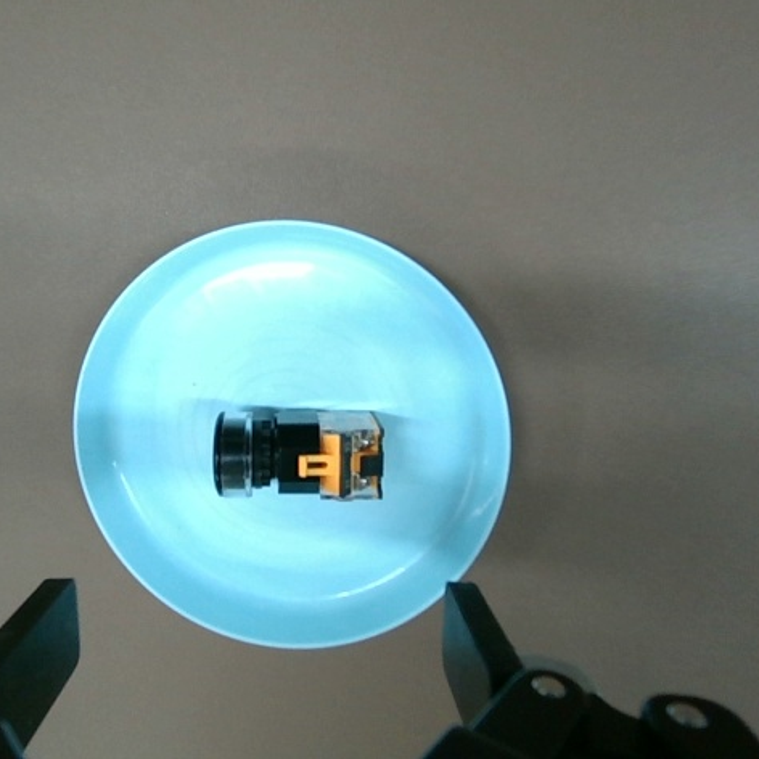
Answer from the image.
1. Imagine wiping the image blank with a sideways stroke beginning at the right border. Does the blue plate at (166, 343) vanish ahead of the centre point?
No.
2. Want the blue plate at (166, 343) closer to the image centre? Push it from which side, right or left?
Left.
